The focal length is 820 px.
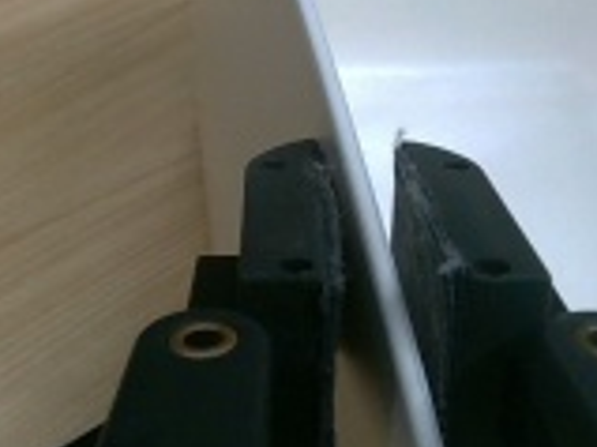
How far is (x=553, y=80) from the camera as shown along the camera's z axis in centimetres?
30.9

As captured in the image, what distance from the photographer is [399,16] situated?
298mm

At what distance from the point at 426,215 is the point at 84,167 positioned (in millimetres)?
208

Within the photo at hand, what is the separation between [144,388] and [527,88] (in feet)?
0.870

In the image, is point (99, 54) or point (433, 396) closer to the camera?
point (433, 396)

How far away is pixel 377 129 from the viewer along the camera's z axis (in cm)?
28.7

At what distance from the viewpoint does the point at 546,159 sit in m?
0.285

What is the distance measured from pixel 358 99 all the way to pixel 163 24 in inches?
3.58

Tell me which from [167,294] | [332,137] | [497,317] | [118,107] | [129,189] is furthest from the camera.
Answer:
[118,107]

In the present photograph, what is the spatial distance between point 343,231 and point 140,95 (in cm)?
22.1

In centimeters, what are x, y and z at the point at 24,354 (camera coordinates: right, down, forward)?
(-7.8, 3.7, 23.0)

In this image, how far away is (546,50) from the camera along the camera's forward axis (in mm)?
310

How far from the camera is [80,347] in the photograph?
0.234m

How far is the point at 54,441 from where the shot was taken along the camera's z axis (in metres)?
0.216

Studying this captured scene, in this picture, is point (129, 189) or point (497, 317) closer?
point (497, 317)

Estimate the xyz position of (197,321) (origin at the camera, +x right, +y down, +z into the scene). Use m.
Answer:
(-0.009, 0.009, 0.075)

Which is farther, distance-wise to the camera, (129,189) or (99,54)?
(99,54)

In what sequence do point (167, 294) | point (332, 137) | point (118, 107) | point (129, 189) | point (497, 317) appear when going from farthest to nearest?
point (118, 107)
point (129, 189)
point (167, 294)
point (332, 137)
point (497, 317)

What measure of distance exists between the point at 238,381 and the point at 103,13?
0.947 ft

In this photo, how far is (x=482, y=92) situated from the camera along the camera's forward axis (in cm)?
30.2

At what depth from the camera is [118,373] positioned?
0.230 metres

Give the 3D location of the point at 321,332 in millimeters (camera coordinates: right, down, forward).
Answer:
(2, 11, 80)

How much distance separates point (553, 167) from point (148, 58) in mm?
156
